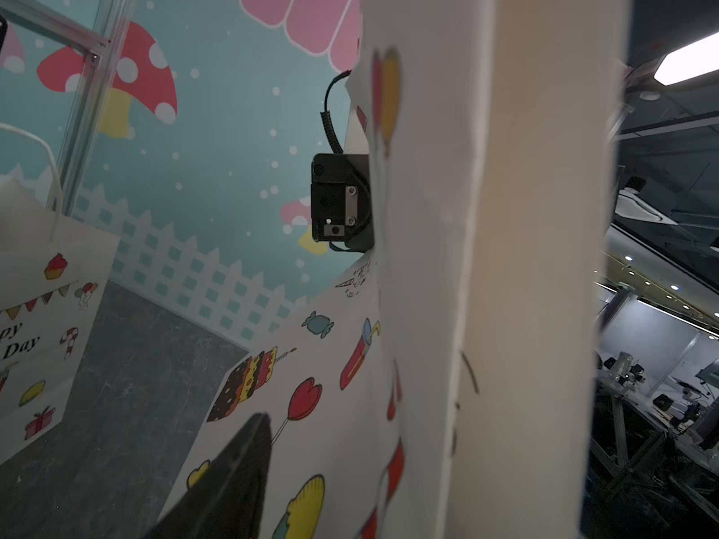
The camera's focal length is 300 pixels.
> Is the bag near [15, 264] left or right of the robot hand? Tell me briefly.
The bag near [15, 264] lies to the gripper's left.
> How much further along its pointing direction must the tool tip go to reach the level of the bag near [15, 264]? Tell me briefly.
To be level with the bag near [15, 264], the gripper must still advance 6.7 inches.
